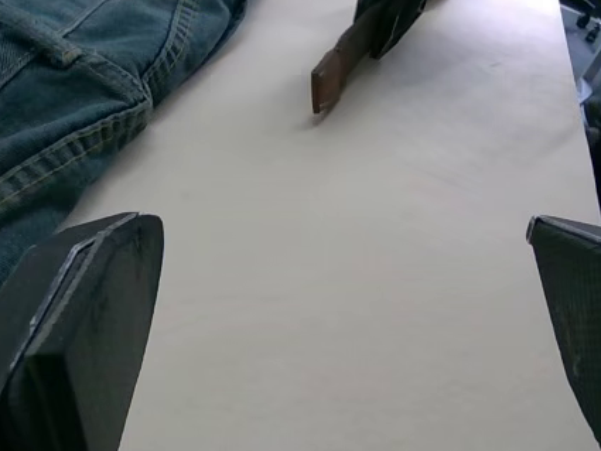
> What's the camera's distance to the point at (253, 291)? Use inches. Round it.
~9 in
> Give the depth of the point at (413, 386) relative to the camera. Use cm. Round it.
~21 cm
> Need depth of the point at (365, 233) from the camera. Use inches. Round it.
~10 in
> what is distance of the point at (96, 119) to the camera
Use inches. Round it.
~10 in
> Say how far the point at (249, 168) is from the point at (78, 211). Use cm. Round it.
~8 cm
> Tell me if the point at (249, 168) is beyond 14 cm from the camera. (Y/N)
Y
